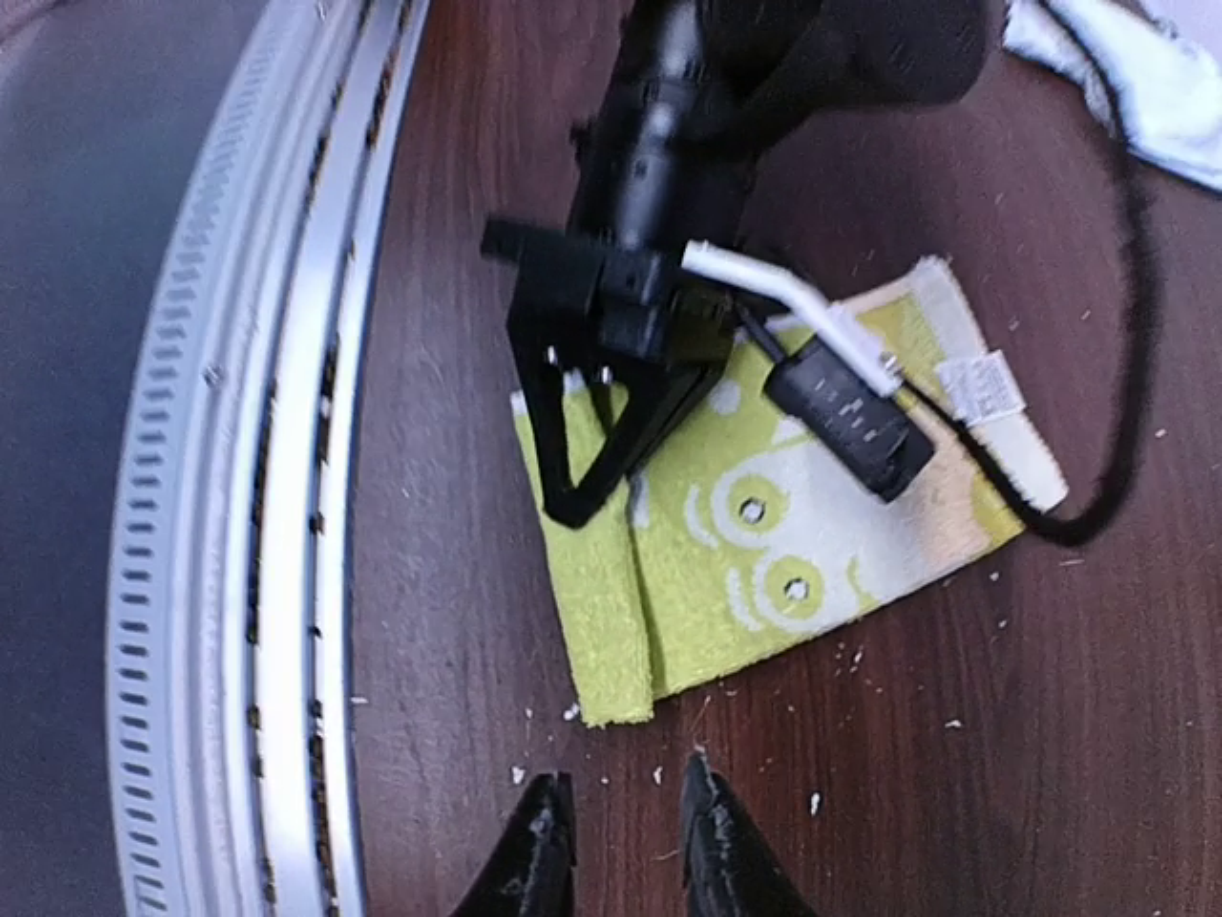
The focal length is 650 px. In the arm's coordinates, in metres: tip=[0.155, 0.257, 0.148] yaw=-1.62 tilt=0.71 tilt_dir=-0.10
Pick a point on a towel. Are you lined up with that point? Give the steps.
Towel: pixel (745, 545)
Spot straight below the gripper: (614, 718)
Offset right in the image ≈ 0.050 m
Offset up in the image ≈ 0.062 m
Image right, in the arm's axes = (cos(yaw), sin(yaw)) = (cos(-1.62), sin(-1.62)) = (-0.049, -0.999)
Image up, in the arm's axes = (-sin(yaw), cos(yaw)) = (0.999, -0.049)
Move = offset right × image right + offset up × image up = 0.050 × (-0.049, -0.999) + 0.062 × (0.999, -0.049) = (0.059, -0.053) m
Goal = tip + move = (0.155, 0.257) + (0.059, -0.053) = (0.214, 0.204) m
Length of the move = √(0.059² + (-0.053)²) = 0.079 m
Lined up (within 0.02 m)? 0.079 ≥ 0.02, so no
